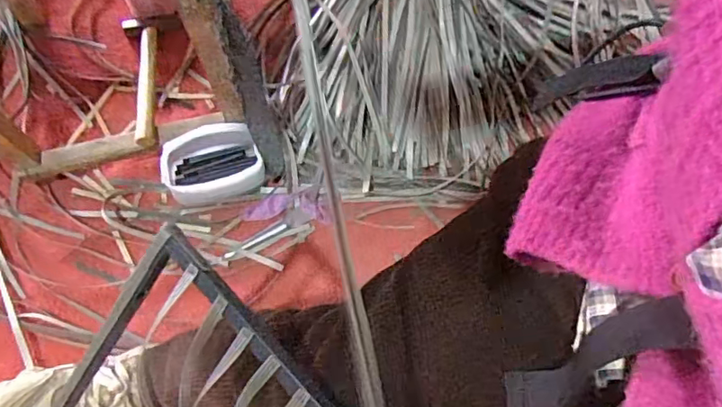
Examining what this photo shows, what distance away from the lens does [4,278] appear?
770 millimetres

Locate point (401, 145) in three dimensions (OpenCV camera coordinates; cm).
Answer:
(6.1, -8.8, 82.7)

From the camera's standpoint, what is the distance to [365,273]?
790 millimetres

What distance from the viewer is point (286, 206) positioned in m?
0.814

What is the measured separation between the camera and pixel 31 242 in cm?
79.9

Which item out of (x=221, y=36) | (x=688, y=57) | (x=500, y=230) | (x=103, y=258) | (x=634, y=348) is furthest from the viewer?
(x=103, y=258)

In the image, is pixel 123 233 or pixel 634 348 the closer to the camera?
pixel 634 348

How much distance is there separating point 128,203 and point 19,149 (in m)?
0.156

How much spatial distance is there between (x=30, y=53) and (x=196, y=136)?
0.360 metres

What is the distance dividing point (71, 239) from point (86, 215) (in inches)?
1.58

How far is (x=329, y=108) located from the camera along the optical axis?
833 mm

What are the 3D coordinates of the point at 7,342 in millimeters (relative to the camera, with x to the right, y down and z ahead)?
(-490, 193, 757)

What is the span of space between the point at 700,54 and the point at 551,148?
182 millimetres

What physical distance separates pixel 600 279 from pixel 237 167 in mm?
639

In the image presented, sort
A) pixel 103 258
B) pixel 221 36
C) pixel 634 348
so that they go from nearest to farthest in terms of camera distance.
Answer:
pixel 634 348 → pixel 221 36 → pixel 103 258

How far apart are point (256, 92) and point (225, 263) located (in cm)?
24.9

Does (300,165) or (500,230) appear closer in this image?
(500,230)

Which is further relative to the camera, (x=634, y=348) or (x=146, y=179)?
(x=146, y=179)

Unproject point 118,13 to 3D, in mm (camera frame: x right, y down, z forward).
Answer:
(-423, -332, 952)

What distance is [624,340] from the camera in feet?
0.855

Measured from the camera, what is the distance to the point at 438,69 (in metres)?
0.841

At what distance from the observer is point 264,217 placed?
81.7 centimetres

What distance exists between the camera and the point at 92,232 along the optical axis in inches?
31.66
